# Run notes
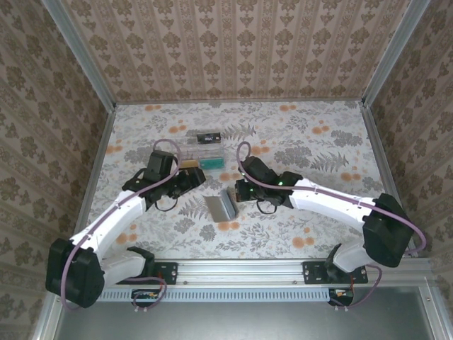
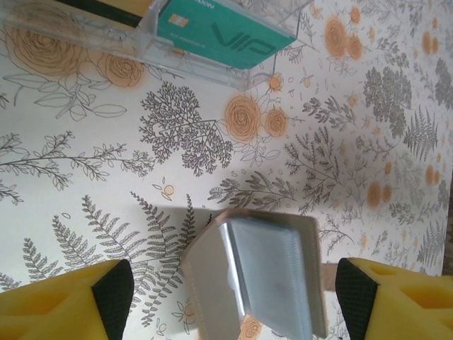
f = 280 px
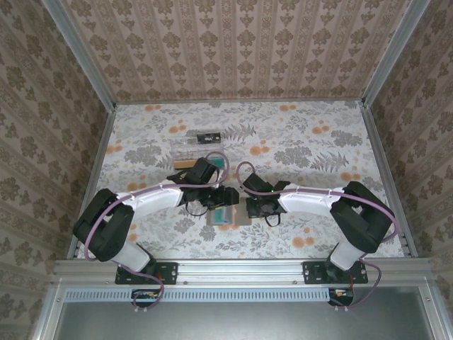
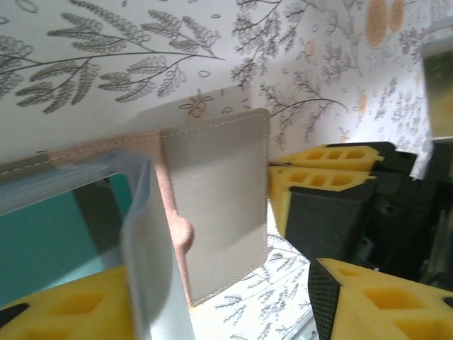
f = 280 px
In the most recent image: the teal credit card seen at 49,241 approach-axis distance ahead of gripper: 1 centimetre
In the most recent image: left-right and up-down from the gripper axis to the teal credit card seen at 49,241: 7 centimetres left, then 0 centimetres up
